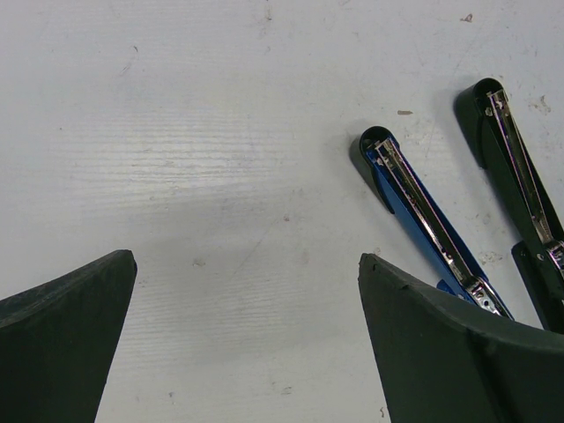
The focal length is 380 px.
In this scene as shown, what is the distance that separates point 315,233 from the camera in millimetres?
290

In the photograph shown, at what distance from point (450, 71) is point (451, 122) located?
39mm

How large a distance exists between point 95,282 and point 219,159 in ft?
0.562

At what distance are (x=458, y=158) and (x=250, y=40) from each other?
0.614 feet

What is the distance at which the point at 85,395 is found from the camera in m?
0.104

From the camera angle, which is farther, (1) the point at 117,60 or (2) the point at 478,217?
(2) the point at 478,217

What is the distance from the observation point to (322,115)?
0.287 m

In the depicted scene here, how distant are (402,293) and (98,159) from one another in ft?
0.733

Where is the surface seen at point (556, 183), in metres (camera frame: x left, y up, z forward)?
(-0.233, 0.024, 0.337)

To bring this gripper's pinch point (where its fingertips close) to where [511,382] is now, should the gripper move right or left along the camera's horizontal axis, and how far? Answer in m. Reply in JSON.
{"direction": "right", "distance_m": 0.050}

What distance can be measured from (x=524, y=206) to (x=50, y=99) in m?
0.351

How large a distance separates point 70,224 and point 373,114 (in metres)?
0.233

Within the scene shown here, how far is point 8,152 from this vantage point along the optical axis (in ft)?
0.785

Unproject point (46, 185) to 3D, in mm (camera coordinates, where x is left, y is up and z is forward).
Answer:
(158, 17, 245)

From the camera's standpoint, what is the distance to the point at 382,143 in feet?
0.885

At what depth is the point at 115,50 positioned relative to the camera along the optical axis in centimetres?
25.2

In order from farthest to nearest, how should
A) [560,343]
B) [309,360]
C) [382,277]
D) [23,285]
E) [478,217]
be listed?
[478,217] > [309,360] > [23,285] > [382,277] > [560,343]

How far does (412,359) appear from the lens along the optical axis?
9.9cm

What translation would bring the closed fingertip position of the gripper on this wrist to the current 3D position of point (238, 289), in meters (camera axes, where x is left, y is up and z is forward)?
(0.018, -0.039, 0.130)

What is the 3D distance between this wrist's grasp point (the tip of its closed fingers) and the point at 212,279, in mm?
134

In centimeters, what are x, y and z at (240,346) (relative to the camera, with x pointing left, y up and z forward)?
(3.1, -10.1, 28.0)

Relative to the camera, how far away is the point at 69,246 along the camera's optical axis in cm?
25.0

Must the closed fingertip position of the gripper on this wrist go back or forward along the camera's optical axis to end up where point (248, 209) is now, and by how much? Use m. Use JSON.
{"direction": "forward", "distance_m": 0.129}

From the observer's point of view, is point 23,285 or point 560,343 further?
point 23,285

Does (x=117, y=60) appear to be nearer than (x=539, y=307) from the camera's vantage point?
Yes

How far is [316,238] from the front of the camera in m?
0.290

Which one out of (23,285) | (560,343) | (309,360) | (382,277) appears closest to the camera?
(560,343)
